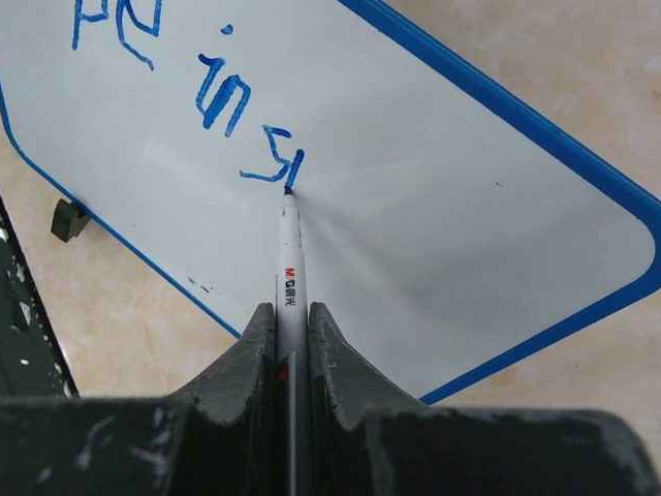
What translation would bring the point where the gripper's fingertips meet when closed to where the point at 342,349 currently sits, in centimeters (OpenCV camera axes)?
(1.4, 0.1, -4.9)

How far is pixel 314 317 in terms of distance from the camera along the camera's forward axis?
12.4 cm

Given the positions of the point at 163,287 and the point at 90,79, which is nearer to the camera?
the point at 90,79

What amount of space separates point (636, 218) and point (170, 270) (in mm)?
240

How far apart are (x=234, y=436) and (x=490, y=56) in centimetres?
31.5

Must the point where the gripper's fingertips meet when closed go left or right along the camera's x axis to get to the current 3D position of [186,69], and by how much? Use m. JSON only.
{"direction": "left", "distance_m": 0.046}

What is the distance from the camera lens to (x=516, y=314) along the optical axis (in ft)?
0.54

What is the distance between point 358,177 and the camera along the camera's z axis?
0.537ft

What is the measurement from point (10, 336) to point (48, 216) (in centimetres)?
9.2

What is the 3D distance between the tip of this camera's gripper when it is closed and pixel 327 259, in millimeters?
54

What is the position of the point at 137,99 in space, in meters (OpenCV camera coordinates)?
(-0.088, -0.068, 0.199)

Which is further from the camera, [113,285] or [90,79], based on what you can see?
[113,285]

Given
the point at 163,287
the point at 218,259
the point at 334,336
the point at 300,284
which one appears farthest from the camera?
the point at 163,287

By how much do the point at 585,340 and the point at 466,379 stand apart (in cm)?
13.9

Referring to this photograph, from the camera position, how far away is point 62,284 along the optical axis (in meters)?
0.31

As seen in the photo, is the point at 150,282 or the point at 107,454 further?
the point at 150,282

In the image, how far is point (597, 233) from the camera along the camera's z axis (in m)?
0.13

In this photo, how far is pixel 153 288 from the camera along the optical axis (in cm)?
30.9

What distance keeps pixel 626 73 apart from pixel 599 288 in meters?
0.22

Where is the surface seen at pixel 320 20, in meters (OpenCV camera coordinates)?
(-0.003, -0.070, 0.136)

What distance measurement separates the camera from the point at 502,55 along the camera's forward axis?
0.30 m

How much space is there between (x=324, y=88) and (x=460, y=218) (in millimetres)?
63

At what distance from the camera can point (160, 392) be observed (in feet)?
1.01

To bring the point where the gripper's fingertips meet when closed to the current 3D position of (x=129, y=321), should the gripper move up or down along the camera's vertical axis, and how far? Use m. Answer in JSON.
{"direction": "down", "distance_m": 0.031}

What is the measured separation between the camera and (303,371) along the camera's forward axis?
104 millimetres

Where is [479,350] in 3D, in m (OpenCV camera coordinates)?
(0.061, 0.042, 0.186)

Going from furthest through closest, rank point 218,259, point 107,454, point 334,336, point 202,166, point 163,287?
point 163,287
point 218,259
point 202,166
point 334,336
point 107,454
